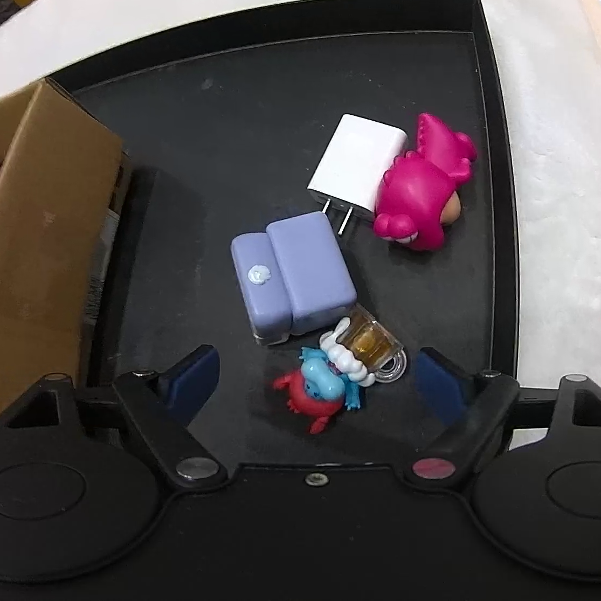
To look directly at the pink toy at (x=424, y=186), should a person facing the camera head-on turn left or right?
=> left
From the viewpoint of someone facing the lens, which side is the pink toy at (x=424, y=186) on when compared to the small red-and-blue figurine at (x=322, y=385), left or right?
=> left
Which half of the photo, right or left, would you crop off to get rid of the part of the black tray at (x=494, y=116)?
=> right
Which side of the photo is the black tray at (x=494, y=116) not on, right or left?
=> left
